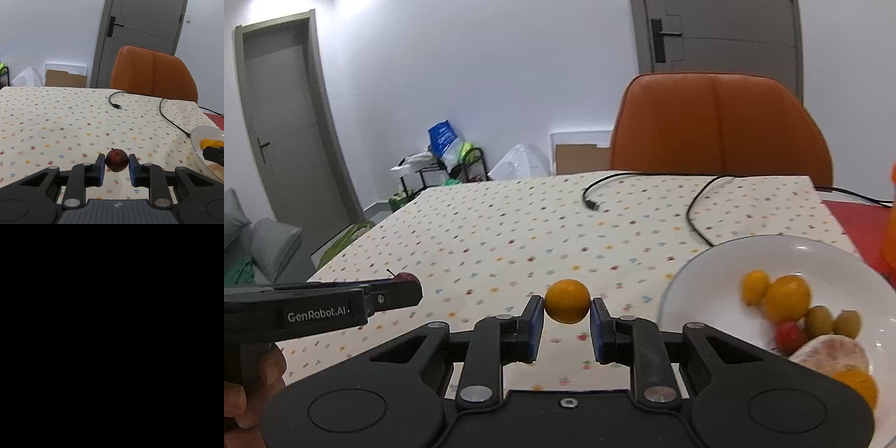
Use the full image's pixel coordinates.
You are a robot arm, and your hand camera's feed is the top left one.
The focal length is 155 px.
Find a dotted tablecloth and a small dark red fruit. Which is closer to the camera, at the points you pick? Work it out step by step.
Dotted tablecloth: at (36, 128), depth ~ 26.8 cm
Small dark red fruit: at (116, 160), depth ~ 13.9 cm
Depths: 13.9 < 26.8
Answer: small dark red fruit
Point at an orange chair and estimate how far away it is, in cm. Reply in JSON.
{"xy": [152, 74], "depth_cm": 65.1}
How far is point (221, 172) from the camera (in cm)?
21.8
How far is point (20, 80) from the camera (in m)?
1.26
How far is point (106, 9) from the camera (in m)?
1.25
